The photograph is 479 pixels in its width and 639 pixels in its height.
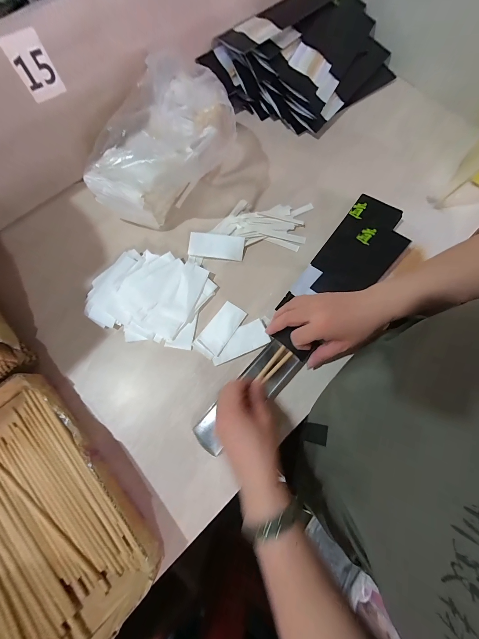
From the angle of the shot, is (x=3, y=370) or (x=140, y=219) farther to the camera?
(x=140, y=219)

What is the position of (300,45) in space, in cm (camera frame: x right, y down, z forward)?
(12.0, -53.2, 47.3)

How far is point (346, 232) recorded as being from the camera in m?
0.422

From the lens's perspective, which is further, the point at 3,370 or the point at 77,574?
the point at 3,370

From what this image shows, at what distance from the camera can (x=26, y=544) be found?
313 mm

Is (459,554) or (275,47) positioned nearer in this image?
(459,554)

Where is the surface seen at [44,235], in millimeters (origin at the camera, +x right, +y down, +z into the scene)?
(-366, -158, 462)

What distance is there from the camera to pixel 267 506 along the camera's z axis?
254 mm

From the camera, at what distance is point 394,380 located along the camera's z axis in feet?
0.836

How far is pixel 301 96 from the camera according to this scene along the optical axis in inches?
18.65

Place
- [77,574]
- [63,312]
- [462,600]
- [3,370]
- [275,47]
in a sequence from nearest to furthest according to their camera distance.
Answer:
[462,600] → [77,574] → [3,370] → [63,312] → [275,47]

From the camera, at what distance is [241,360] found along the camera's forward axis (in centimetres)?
39.4

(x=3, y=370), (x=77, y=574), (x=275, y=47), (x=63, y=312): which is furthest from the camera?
(x=275, y=47)

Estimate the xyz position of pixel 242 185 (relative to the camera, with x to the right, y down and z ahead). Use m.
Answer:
(0.006, -0.269, 0.491)

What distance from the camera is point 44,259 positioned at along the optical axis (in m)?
0.448

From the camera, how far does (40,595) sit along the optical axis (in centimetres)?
29.4

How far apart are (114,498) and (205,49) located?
0.801 meters

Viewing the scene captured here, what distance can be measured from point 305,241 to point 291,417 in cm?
30.6

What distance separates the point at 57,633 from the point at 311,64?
0.949 m

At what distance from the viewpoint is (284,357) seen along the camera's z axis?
362 mm

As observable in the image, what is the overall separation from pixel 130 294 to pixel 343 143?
1.754ft

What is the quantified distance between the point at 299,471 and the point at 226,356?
0.688ft

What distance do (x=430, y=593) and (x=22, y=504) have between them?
45.2 centimetres
